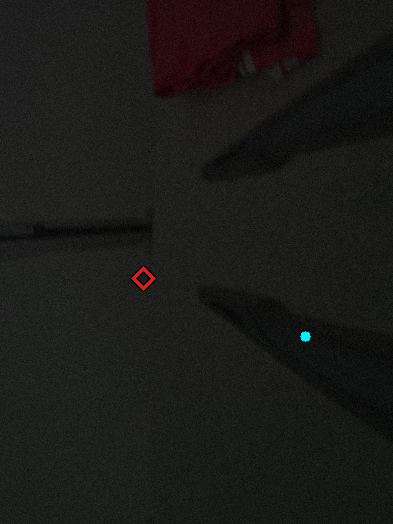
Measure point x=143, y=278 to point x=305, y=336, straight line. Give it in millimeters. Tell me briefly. About 680 millimetres.
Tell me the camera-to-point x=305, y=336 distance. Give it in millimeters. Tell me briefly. Close to 70 millimetres.
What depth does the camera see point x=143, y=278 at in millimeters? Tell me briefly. It's roughly 727 millimetres from the lens.
